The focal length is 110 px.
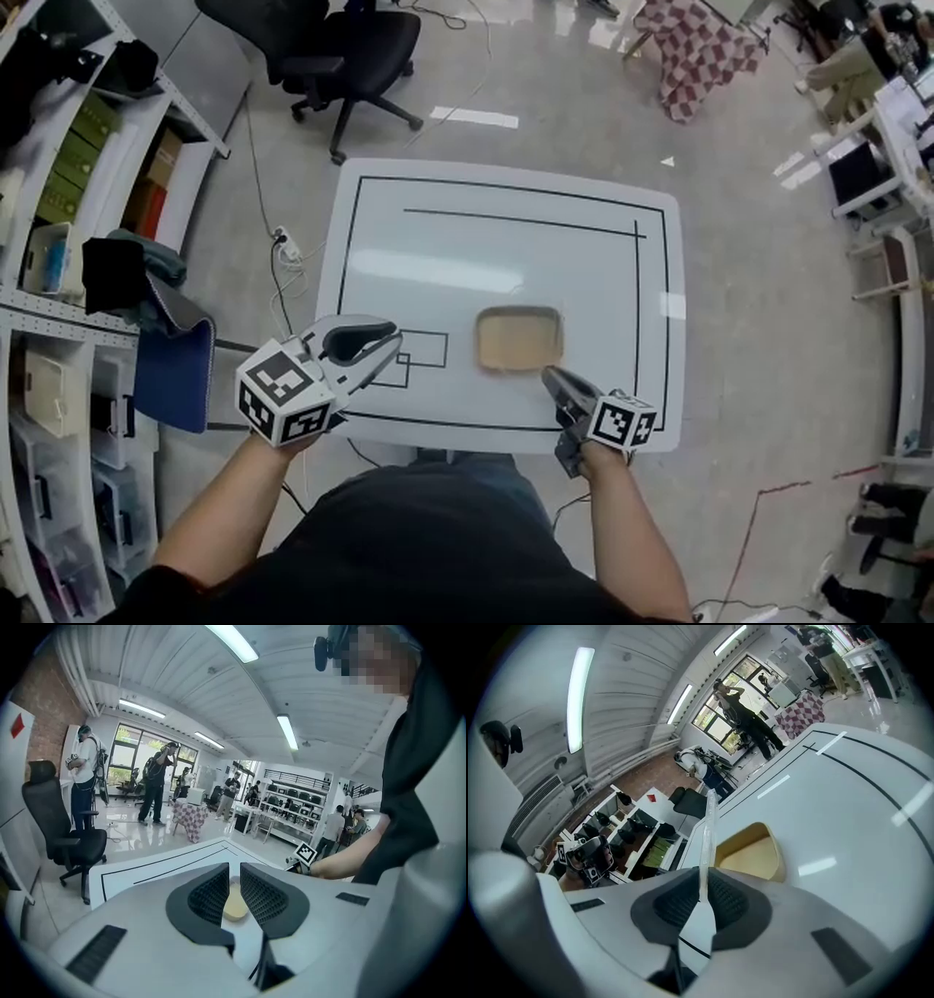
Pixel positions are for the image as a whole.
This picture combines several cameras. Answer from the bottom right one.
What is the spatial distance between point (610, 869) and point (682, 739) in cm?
519.8

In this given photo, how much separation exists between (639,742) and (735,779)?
309.8 centimetres

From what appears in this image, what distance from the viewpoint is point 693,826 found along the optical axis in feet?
7.06

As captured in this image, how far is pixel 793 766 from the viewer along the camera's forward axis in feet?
0.79

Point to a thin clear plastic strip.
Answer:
(708, 835)

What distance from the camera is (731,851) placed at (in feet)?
0.83

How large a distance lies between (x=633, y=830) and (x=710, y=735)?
4821mm

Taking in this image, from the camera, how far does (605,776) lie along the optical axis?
1.87 m

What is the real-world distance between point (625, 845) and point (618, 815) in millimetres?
633

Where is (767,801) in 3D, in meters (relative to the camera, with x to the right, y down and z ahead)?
(0.177, -0.029, 0.275)

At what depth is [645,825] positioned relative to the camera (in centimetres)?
148.0

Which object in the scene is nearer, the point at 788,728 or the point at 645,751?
the point at 788,728

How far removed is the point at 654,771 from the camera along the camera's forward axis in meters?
3.14

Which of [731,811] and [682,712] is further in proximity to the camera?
[682,712]

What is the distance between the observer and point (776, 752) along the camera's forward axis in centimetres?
207.6

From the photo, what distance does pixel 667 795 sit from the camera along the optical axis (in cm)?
298.4

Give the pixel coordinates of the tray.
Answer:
[752,855]

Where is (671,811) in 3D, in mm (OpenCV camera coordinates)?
(-569, -20, 2039)

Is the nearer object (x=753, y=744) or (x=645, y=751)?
(x=645, y=751)
